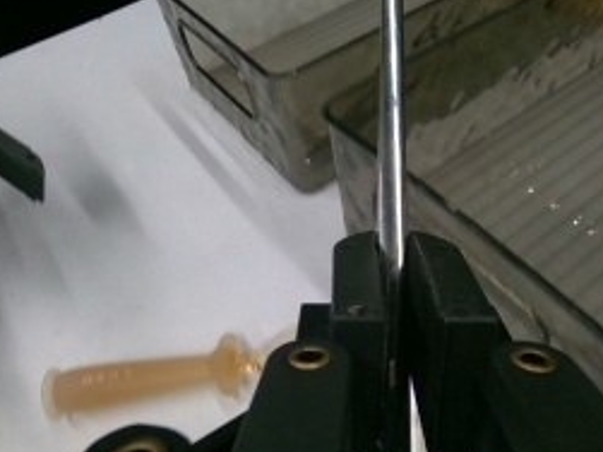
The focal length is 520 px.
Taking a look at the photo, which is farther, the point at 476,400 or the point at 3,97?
the point at 3,97

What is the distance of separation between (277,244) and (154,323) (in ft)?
0.23

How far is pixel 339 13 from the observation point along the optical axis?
0.40 meters

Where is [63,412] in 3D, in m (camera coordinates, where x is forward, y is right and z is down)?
(0.221, -0.098, 0.077)

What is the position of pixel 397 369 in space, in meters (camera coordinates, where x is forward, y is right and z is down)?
(0.084, 0.016, 0.023)

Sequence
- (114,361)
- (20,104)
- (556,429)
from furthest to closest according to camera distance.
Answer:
(20,104), (114,361), (556,429)

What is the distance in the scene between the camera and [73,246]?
0.961ft

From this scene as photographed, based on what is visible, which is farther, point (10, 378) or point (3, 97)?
point (3, 97)

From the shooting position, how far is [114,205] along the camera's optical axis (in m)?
0.31

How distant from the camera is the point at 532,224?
24.6cm

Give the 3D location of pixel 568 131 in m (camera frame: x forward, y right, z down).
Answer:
(0.283, 0.150, -0.053)

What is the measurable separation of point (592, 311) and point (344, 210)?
117 millimetres

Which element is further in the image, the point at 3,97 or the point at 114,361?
the point at 3,97

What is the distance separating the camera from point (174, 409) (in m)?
0.22

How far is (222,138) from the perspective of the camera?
33.1 cm

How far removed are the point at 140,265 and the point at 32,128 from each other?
6.44 inches

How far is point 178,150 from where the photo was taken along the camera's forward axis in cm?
33.1

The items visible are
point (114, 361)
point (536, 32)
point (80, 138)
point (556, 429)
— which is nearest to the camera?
point (556, 429)

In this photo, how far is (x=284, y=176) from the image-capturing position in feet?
0.96

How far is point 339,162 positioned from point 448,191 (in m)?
0.08

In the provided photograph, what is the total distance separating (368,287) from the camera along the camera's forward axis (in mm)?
82

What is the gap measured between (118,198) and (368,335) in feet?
0.87

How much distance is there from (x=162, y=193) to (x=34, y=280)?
0.08 meters
